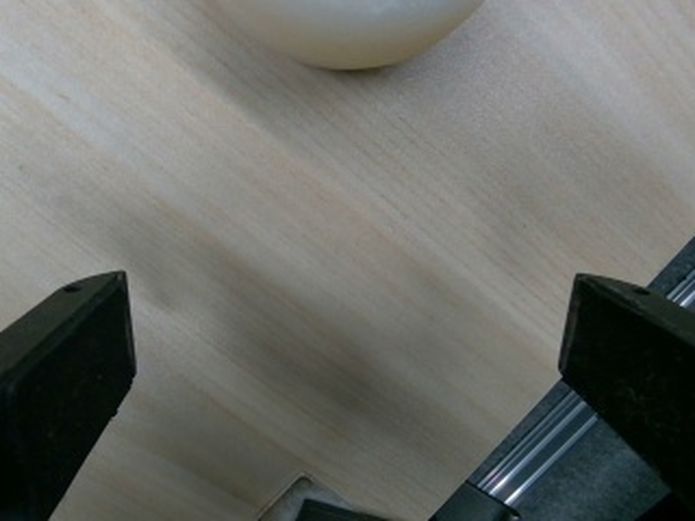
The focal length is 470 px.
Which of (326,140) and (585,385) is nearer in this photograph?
(585,385)

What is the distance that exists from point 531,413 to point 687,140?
10.7 cm

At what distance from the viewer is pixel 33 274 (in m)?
0.111

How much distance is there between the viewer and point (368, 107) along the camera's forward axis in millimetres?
115

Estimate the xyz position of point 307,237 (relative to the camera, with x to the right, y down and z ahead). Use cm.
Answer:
(-1.0, -0.6, 12.0)

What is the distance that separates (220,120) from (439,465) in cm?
11.4

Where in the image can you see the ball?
(348, 27)

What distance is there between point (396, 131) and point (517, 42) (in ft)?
0.117

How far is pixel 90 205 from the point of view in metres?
0.110

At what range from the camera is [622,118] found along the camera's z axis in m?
0.125

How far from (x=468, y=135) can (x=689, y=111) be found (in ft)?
0.190

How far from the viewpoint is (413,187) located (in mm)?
121

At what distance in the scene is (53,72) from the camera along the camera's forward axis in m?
0.102

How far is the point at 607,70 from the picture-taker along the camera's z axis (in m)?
0.122

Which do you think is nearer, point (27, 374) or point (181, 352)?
point (27, 374)

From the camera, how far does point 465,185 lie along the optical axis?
123mm

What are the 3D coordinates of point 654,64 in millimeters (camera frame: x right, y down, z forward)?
(76, -49, 123)
